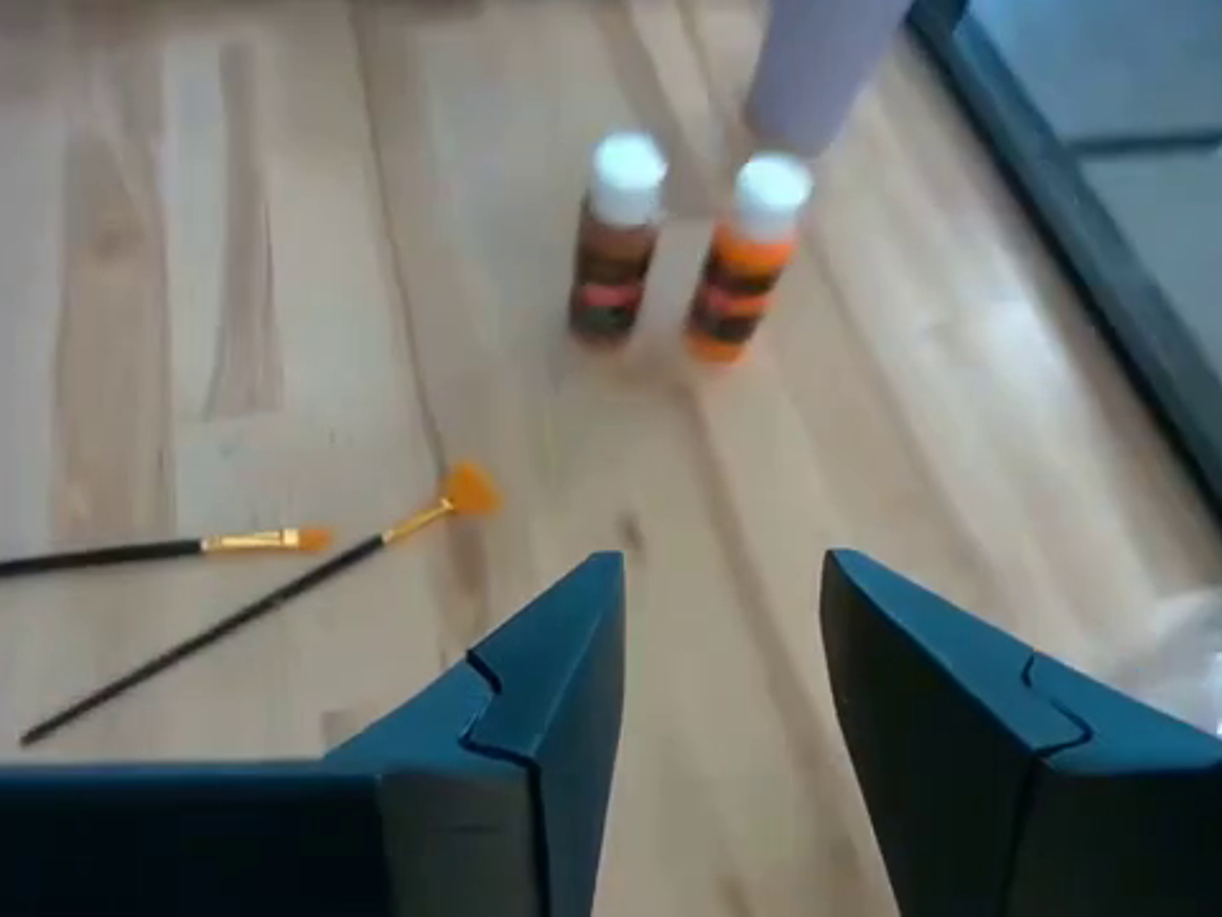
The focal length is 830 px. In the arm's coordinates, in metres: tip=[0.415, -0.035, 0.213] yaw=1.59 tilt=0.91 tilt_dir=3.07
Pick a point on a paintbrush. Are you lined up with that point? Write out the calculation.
Paintbrush: at (467, 497)
Going straight down, the gripper lands at: (619, 813)
Offset right in the image ≈ -0.067 m
Offset up in the image ≈ 0.117 m
Image right, in the arm's axes = (cos(yaw), sin(yaw)) = (cos(1.59), sin(1.59)) = (-0.019, 1.000)
Image up, in the arm's axes = (-sin(yaw), cos(yaw)) = (-1.000, -0.019)
Move = offset right · image right + offset up · image up = -0.067 · (-0.019, 1.000) + 0.117 · (-1.000, -0.019) = (-0.116, -0.069) m
Goal = tip + move = (0.415, -0.035) + (-0.116, -0.069) = (0.299, -0.104) m
Distance to move = √((-0.116)² + (-0.069)²) = 0.135 m
Lined up (within 0.02 m)? 0.135 ≥ 0.02, so no
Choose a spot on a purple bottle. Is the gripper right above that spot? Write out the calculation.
Purple bottle: at (805, 54)
Going straight down, the gripper lands at: (619, 813)
Offset right in the image ≈ 0.080 m
Offset up in the image ≈ 0.355 m
Image right, in the arm's axes = (cos(yaw), sin(yaw)) = (cos(1.59), sin(1.59)) = (-0.019, 1.000)
Image up, in the arm's axes = (-sin(yaw), cos(yaw)) = (-1.000, -0.019)
Move = offset right · image right + offset up · image up = 0.080 · (-0.019, 1.000) + 0.355 · (-1.000, -0.019) = (-0.357, 0.073) m
Goal = tip + move = (0.415, -0.035) + (-0.357, 0.073) = (0.058, 0.038) m
Distance to move = √((-0.357)² + 0.073²) = 0.364 m
Lined up (within 0.02 m)? 0.364 ≥ 0.02, so no
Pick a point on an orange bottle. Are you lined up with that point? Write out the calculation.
Orange bottle: at (754, 238)
Going straight down, the gripper lands at: (619, 813)
Offset right in the image ≈ 0.041 m
Offset up in the image ≈ 0.200 m
Image right, in the arm's axes = (cos(yaw), sin(yaw)) = (cos(1.59), sin(1.59)) = (-0.019, 1.000)
Image up, in the arm's axes = (-sin(yaw), cos(yaw)) = (-1.000, -0.019)
Move = offset right · image right + offset up · image up = 0.041 · (-0.019, 1.000) + 0.200 · (-1.000, -0.019) = (-0.201, 0.037) m
Goal = tip + move = (0.415, -0.035) + (-0.201, 0.037) = (0.214, 0.002) m
Distance to move = √((-0.201)² + 0.037²) = 0.204 m
Lined up (within 0.02 m)? 0.204 ≥ 0.02, so no
